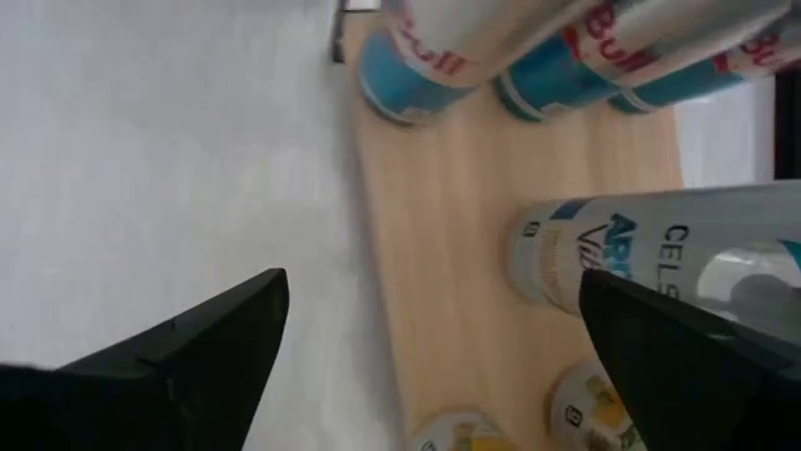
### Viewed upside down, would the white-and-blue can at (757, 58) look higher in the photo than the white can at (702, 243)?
No

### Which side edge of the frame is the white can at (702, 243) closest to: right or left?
Right

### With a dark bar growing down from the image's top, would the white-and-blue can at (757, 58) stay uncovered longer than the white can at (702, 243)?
No

